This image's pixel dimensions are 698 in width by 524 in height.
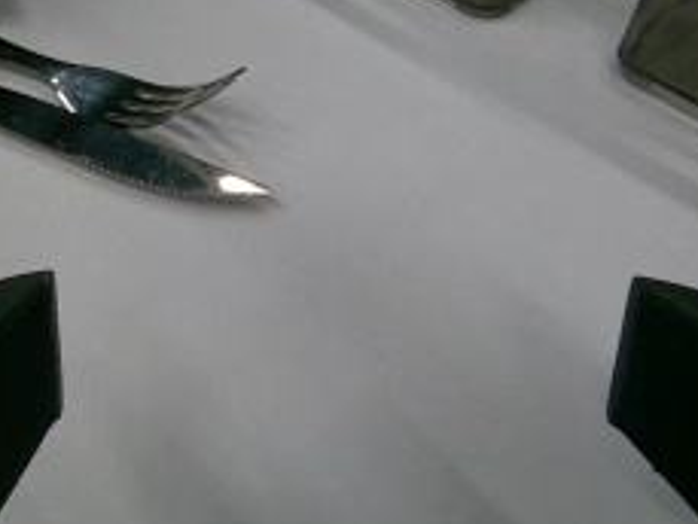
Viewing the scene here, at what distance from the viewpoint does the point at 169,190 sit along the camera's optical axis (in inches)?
6.64

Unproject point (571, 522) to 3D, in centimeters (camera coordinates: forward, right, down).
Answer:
(12.6, 4.0, 4.7)

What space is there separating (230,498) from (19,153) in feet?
0.381

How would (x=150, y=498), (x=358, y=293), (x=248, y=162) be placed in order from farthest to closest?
(x=248, y=162), (x=358, y=293), (x=150, y=498)

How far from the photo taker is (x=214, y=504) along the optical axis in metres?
0.124

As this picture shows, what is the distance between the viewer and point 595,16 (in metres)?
0.219

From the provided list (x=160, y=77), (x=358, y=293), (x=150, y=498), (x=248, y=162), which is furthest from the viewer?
(x=160, y=77)

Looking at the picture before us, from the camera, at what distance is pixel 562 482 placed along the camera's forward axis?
0.130m

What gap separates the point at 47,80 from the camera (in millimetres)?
194

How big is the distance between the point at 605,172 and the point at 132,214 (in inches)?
4.80

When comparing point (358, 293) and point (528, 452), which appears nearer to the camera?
point (528, 452)

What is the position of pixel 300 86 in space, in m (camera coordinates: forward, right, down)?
(0.196, -0.015, -0.052)

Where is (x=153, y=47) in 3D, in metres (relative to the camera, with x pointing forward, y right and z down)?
(0.207, -0.063, -0.070)

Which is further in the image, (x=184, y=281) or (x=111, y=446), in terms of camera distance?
(x=184, y=281)

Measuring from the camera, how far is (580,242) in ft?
0.541

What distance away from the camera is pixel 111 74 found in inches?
7.52

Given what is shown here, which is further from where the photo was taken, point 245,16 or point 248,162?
point 245,16

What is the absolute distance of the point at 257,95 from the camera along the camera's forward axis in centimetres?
19.3

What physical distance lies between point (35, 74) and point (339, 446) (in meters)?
0.150

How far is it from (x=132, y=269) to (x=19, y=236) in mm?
33

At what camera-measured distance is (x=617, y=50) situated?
20.9 cm

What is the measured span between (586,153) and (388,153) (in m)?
0.052

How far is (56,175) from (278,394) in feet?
0.295
